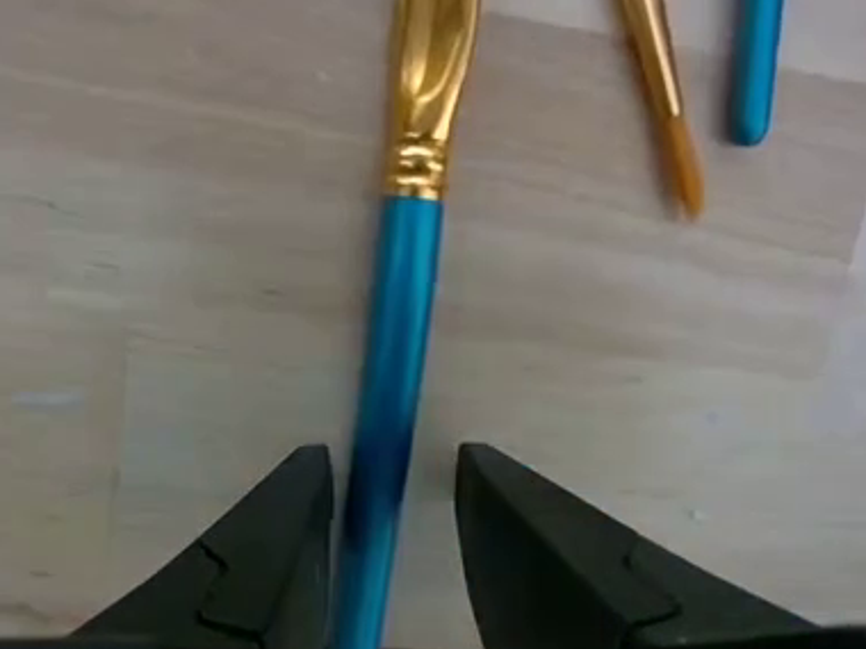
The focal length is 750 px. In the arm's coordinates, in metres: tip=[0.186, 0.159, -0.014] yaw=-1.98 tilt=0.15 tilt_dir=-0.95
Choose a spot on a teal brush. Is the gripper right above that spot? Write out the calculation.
Teal brush: pixel (395, 297)
Going straight down, the gripper lands at: (407, 484)
Offset right in the picture: about -0.003 m
Offset up in the picture: about 0.028 m
Picture right, in the arm's axes = (cos(yaw), sin(yaw)) = (cos(-1.98), sin(-1.98)) = (-0.398, -0.917)
Picture up, in the arm's axes = (-sin(yaw), cos(yaw)) = (0.917, -0.398)
Move = offset right * picture right + offset up * picture up = -0.003 * (-0.398, -0.917) + 0.028 * (0.917, -0.398) = (0.027, -0.008) m
Goal = tip + move = (0.186, 0.159) + (0.027, -0.008) = (0.213, 0.151) m
Distance to move = sqrt(0.027^2 + (-0.008)^2) = 0.028 m
Lined up (within 0.02 m)? 0.028 >= 0.02, so no
